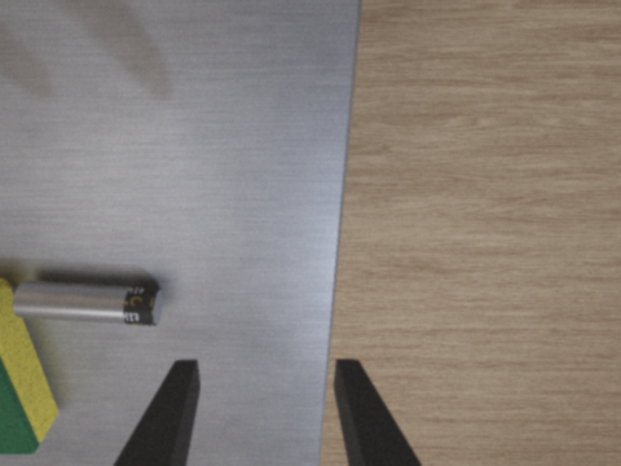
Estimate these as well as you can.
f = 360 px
If we only count the gripper's forward direction, how far is the battery seen at (88, 303) from the fingertips?
=> 6.4 cm
Suppose you drive the end effector forward by 20 cm. Would you still come up short of the spot at (66, 343)? True or false?
=> false
With 20 cm more along my pointing direction, would I still be short of the spot at (61, 398)? True or false?
=> false
